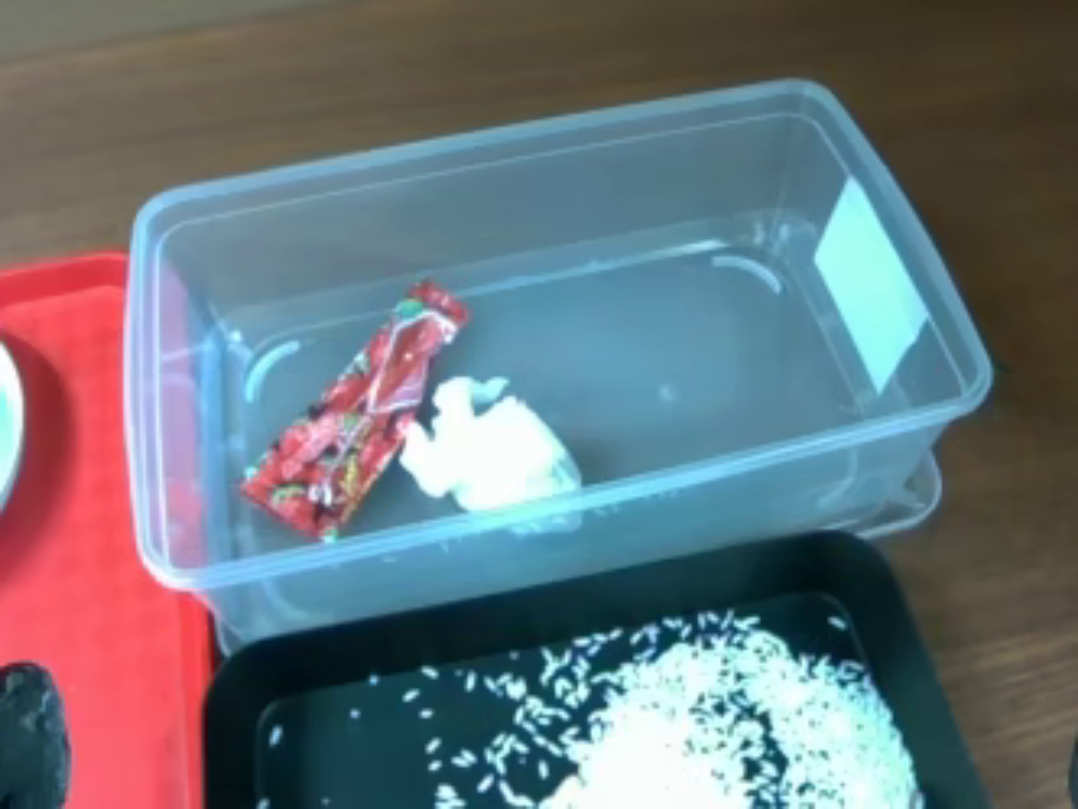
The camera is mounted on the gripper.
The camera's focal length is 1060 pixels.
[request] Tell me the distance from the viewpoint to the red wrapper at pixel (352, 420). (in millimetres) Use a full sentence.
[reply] In this image, the depth of the red wrapper at pixel (352, 420) is roughly 473 mm.
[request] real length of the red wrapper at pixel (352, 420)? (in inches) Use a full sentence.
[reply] In the real world, the longest dimension of the red wrapper at pixel (352, 420) is about 5.1 in.
